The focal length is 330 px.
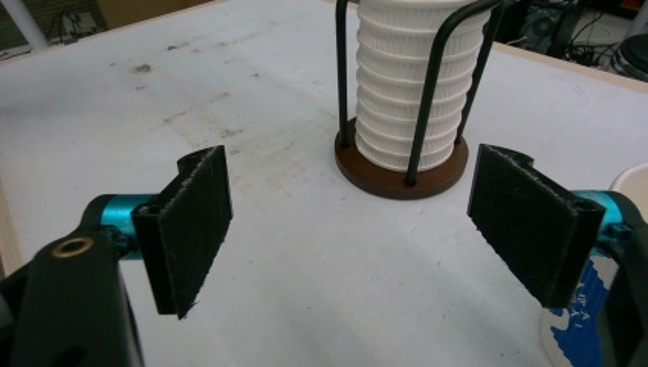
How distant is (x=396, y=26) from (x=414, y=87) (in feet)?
0.12

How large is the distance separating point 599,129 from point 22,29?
7.791 feet

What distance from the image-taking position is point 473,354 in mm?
166

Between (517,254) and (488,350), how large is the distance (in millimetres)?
109

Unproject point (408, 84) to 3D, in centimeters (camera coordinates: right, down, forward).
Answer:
(5.1, -5.9, 19.6)

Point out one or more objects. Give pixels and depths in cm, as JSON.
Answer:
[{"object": "single cup", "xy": [586, 321], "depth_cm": 13.0}]

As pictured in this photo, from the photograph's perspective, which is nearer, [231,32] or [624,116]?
[624,116]

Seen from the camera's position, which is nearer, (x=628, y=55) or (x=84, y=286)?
(x=84, y=286)

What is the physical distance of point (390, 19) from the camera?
0.18 meters

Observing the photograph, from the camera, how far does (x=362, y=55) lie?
209 millimetres

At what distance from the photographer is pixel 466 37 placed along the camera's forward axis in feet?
0.60

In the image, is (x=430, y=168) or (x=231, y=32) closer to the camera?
(x=430, y=168)

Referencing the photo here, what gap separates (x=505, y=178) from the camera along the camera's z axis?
89 millimetres

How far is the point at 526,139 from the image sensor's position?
0.931 feet

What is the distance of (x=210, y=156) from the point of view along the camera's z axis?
0.317 ft

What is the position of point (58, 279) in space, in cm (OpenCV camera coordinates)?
(-4.6, 1.7, 5.7)

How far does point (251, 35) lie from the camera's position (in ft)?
1.60

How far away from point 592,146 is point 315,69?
28.5 cm
